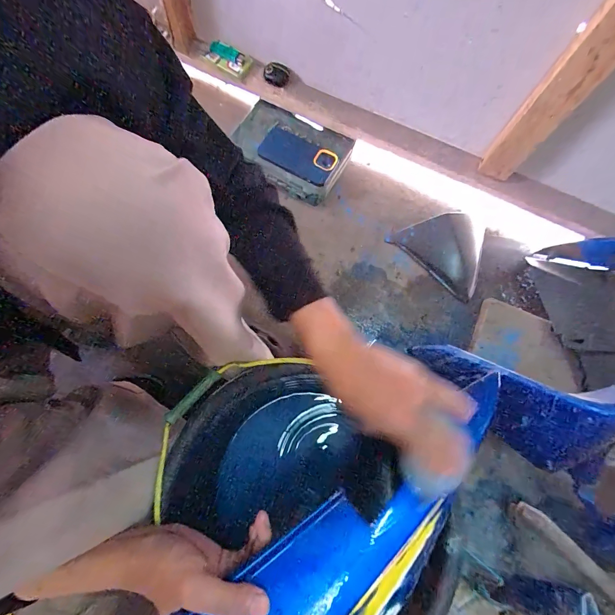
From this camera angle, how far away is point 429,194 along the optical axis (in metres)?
0.755

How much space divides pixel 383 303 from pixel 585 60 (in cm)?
46.6

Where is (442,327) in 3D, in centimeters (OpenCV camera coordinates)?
(28.9, 4.2, 68.5)

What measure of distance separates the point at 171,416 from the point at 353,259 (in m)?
0.493

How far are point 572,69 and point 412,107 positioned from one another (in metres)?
0.261

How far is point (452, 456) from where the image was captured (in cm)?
32.4

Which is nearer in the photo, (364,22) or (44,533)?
(44,533)

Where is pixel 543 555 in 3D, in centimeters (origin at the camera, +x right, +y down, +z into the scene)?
(38.8, 40.7, 52.4)

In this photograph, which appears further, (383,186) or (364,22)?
(383,186)

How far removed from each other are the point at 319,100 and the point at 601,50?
0.462 meters

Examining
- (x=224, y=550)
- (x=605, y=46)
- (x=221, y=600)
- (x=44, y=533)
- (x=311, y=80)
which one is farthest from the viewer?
(x=311, y=80)

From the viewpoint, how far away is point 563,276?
667 millimetres

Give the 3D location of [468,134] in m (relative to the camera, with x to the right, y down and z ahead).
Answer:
(0.324, -0.350, 0.644)

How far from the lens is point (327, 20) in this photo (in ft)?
1.929

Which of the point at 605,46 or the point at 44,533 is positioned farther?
the point at 605,46

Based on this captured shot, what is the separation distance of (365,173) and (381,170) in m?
0.036

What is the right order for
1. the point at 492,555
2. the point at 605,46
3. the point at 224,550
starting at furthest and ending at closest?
the point at 492,555, the point at 605,46, the point at 224,550

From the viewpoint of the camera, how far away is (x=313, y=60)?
69.0cm

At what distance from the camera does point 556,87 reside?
18.77 inches

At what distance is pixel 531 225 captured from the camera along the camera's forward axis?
28.15 inches

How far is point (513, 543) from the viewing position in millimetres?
544

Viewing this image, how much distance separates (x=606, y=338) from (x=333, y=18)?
2.568 ft

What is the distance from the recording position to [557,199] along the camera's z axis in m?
0.657
